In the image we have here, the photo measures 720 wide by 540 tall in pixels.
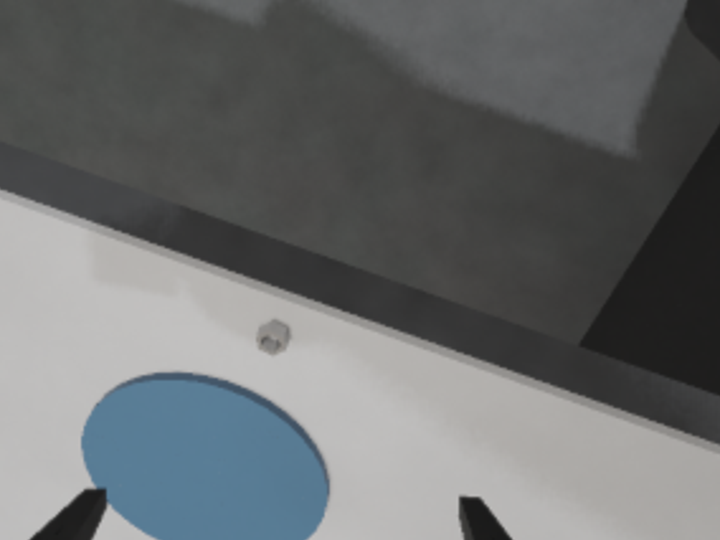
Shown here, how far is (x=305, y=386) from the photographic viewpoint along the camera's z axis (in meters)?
0.25

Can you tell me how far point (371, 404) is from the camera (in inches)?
9.96

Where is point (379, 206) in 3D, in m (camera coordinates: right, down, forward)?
(0.026, -0.093, 1.012)

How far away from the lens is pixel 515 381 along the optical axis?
23.8cm

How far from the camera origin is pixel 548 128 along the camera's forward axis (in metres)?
0.91

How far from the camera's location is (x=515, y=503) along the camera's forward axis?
0.27 m

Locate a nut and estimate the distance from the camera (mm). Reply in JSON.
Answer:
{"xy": [267, 343], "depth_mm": 241}

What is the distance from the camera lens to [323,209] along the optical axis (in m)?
1.03

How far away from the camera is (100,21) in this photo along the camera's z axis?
90.9 cm

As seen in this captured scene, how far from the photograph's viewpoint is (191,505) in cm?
29.3

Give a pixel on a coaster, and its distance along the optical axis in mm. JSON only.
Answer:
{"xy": [206, 465], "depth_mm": 278}

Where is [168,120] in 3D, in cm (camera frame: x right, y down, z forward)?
(-27.5, -21.5, 98.0)
